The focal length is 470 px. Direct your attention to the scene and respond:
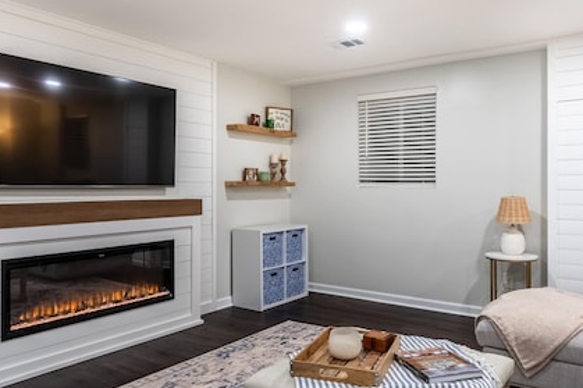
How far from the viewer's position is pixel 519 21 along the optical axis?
11.5ft

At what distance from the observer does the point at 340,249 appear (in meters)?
5.33

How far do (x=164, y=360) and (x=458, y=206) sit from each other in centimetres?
298

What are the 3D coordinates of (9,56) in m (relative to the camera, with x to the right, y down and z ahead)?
(-1.84, -0.90, 3.18)

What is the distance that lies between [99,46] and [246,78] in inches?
66.6

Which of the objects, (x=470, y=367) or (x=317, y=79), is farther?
(x=317, y=79)

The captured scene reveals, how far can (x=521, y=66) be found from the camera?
4162 mm

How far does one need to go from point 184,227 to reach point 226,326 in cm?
96

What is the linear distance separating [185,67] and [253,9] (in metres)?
1.35

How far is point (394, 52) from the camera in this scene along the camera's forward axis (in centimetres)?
435

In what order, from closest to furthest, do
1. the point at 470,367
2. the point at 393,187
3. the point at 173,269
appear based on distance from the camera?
the point at 470,367 < the point at 173,269 < the point at 393,187

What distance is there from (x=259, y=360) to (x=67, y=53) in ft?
8.81

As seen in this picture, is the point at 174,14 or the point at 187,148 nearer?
the point at 174,14

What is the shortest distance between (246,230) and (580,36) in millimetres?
3430

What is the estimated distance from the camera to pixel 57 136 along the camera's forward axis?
3440 mm

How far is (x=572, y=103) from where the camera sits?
381 centimetres

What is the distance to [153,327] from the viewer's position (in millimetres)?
3912

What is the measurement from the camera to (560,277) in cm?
386

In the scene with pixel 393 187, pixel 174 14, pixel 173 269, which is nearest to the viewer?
pixel 174 14

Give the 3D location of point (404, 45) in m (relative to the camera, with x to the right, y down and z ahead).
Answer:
(1.00, -1.31, 4.13)

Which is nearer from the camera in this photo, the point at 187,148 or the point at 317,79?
the point at 187,148

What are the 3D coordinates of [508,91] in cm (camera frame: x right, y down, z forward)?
(199, -94, 423)

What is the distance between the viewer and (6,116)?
3169 millimetres
